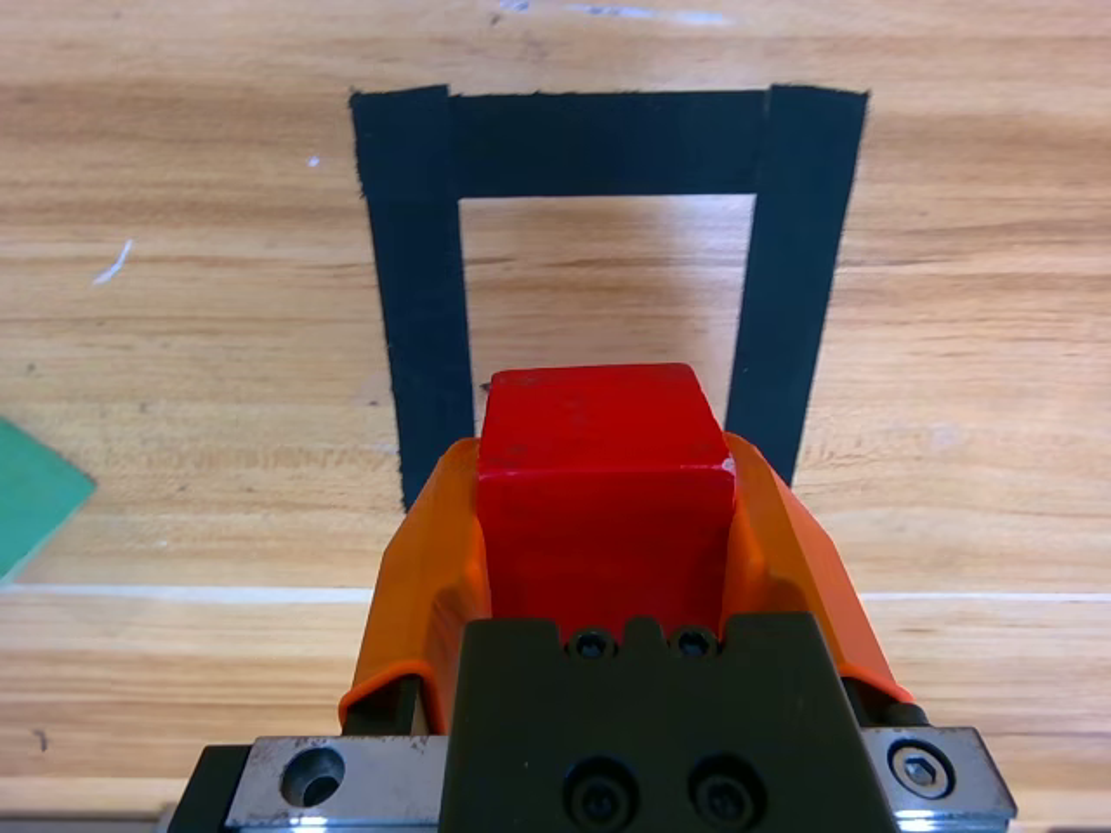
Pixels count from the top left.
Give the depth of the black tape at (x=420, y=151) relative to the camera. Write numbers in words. one hundred forty millimetres
